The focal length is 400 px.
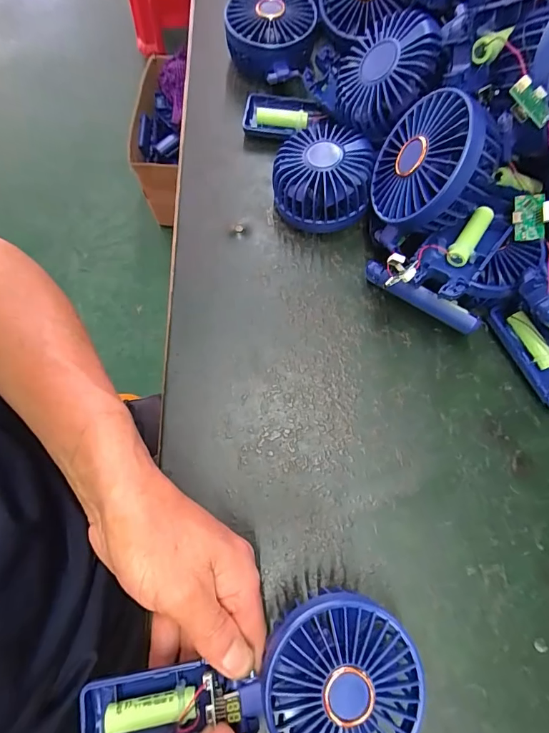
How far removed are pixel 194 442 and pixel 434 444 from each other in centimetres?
18.1

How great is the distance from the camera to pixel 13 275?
0.959ft

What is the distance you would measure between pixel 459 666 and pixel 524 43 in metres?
0.403

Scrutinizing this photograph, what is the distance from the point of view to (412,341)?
331 millimetres

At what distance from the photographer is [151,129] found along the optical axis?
1034 mm

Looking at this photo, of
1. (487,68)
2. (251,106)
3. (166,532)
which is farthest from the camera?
(251,106)

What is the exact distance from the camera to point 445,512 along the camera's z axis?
0.290 meters

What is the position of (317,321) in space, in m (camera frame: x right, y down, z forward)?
(0.035, -0.037, 0.332)

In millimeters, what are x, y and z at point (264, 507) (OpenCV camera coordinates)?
(-7, 102, 293)

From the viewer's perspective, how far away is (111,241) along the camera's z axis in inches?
48.50

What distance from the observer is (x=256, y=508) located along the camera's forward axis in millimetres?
292

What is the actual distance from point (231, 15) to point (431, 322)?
1.161ft

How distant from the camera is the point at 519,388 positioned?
319 mm

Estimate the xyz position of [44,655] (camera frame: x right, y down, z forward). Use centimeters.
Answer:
(-16.8, 21.1, 29.5)

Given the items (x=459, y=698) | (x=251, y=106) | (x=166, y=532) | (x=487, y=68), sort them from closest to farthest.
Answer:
(x=166, y=532) → (x=459, y=698) → (x=487, y=68) → (x=251, y=106)

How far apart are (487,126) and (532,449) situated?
0.228 metres

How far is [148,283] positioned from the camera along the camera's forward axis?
1123 mm

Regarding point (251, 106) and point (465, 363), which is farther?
point (251, 106)

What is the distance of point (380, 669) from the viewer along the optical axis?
0.218 meters

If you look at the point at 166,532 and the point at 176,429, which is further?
the point at 176,429

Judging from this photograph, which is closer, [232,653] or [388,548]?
[232,653]

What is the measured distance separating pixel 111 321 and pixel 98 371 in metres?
0.893

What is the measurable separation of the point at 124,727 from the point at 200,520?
0.115m
